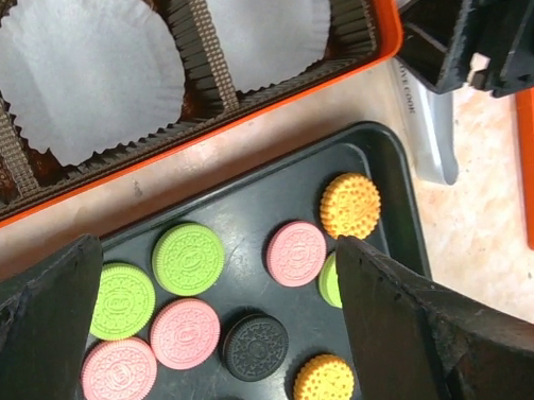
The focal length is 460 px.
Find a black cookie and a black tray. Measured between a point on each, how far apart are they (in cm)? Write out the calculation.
Black cookie: pixel (254, 347), depth ≈ 29.6 cm
Black tray: pixel (273, 195), depth ≈ 30.2 cm
Offset across the image ≈ 9.9 cm
Depth offset = 30.2 - 29.6 = 0.6 cm
Total distance = √(offset across the image² + depth offset²) = √(9.9² + 0.6²) = 9.9 cm
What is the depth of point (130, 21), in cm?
23.8
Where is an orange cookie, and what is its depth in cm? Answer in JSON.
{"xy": [350, 198], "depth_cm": 31.6}
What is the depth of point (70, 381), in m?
0.119
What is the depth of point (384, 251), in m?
0.349
